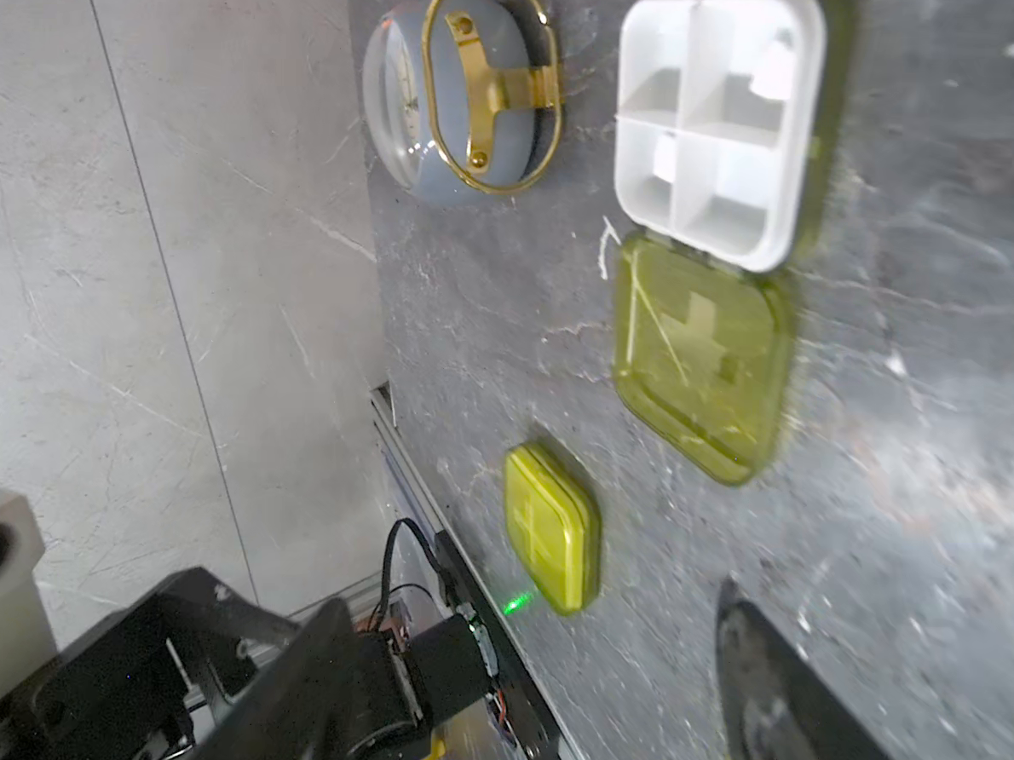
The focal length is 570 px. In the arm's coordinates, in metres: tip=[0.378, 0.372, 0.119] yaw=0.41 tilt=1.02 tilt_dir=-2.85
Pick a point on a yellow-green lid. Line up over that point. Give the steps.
Yellow-green lid: pixel (699, 363)
Where the gripper would land: (903, 428)
Gap right in the picture ≈ -0.060 m
Gap up in the picture ≈ -0.005 m, after correcting for the viewing angle (in raw pixels, the point is above the landing spot)
Picture right, in the arm's axes = (cos(yaw), sin(yaw)) = (cos(0.41), sin(0.41)) = (0.917, 0.399)
Picture up, in the arm's axes = (-sin(yaw), cos(yaw)) = (-0.399, 0.917)
Move = gap right × picture right + gap up × picture up = -0.060 × (0.917, 0.399) + (-0.005) × (-0.399, 0.917) = (-0.053, -0.029) m
Target = tip + move = (0.378, 0.372) + (-0.053, -0.029) = (0.325, 0.343) m
Length of the move = √((-0.053)² + (-0.029)²) = 0.060 m
Lined up before the move (within 0.02 m)? 0.060 ≥ 0.02, so no
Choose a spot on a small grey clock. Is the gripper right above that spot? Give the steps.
Small grey clock: pixel (465, 88)
Where the gripper would land: (903, 428)
Gap right in the picture ≈ -0.162 m
Gap up in the picture ≈ 0.074 m
Picture right, in the arm's axes = (cos(yaw), sin(yaw)) = (cos(0.41), sin(0.41)) = (0.917, 0.399)
Picture up, in the arm's axes = (-sin(yaw), cos(yaw)) = (-0.399, 0.917)
Move = gap right × picture right + gap up × picture up = -0.162 × (0.917, 0.399) + 0.074 × (-0.399, 0.917) = (-0.178, 0.003) m
Target = tip + move = (0.378, 0.372) + (-0.178, 0.003) = (0.200, 0.375) m
Length of the move = √((-0.178)² + 0.003²) = 0.178 m
Lined up (within 0.02 m)? 0.178 ≥ 0.02, so no
